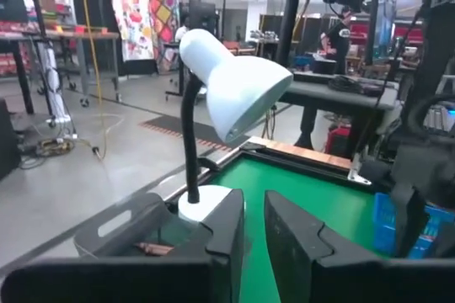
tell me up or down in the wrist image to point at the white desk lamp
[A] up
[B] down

[A] up

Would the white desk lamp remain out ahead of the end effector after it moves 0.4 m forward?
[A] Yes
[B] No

[B] No

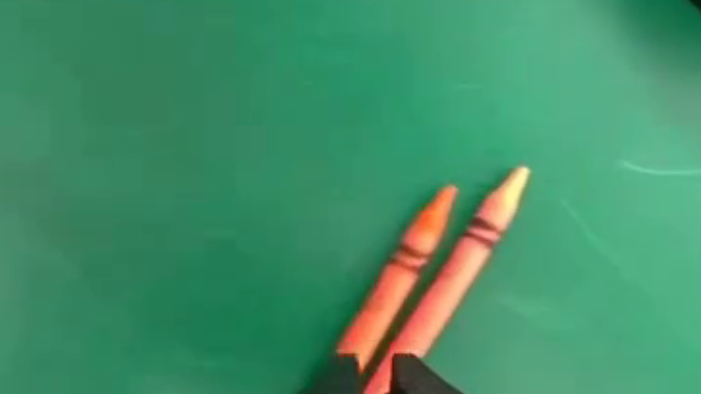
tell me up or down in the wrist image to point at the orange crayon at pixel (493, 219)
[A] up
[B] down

[A] up

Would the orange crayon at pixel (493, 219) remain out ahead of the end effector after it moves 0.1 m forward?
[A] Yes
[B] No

[B] No

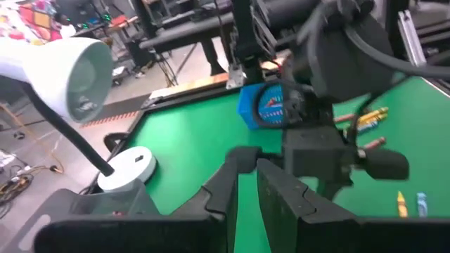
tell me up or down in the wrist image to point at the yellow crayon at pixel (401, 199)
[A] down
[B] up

[A] down

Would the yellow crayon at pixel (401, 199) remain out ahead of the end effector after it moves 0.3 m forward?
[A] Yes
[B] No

[B] No

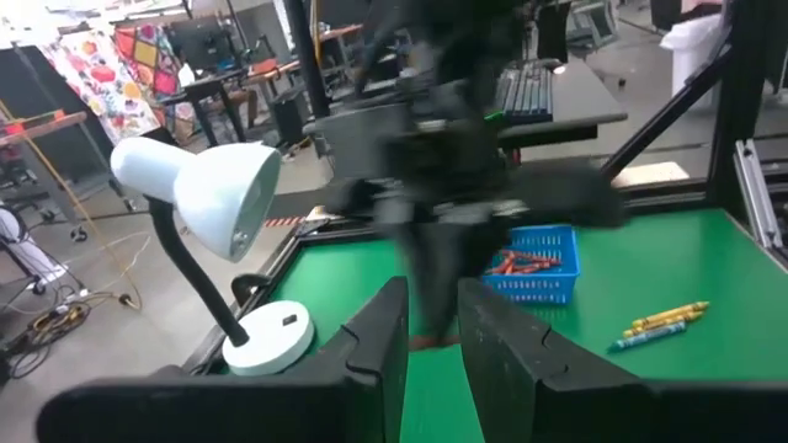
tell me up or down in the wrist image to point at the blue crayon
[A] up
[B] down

[B] down

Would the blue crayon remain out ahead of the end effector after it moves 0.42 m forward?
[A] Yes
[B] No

[B] No

